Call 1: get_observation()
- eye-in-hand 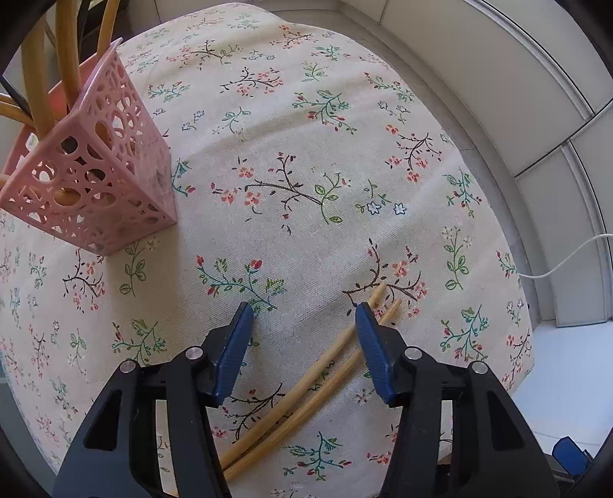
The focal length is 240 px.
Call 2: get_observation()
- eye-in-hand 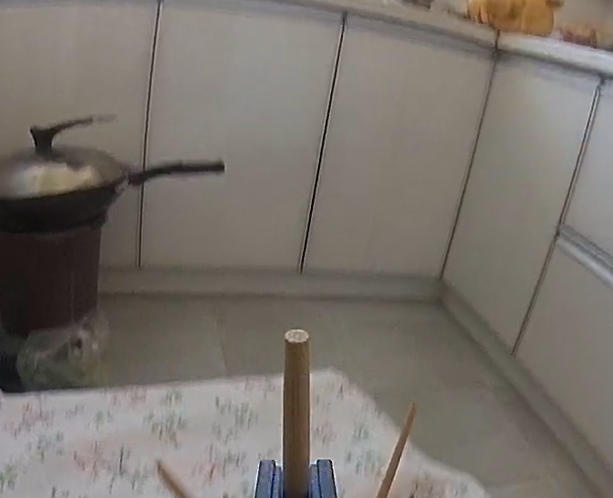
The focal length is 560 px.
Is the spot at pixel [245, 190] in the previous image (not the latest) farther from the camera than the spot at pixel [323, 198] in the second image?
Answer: no
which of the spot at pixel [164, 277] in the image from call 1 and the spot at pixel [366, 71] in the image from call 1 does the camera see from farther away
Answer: spot at pixel [366, 71] in the image from call 1
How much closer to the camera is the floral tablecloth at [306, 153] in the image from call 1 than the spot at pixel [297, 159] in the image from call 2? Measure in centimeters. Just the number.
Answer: 114.6
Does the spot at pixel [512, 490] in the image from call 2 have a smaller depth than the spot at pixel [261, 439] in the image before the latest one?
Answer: no
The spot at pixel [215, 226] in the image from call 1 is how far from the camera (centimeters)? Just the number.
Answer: 13.1
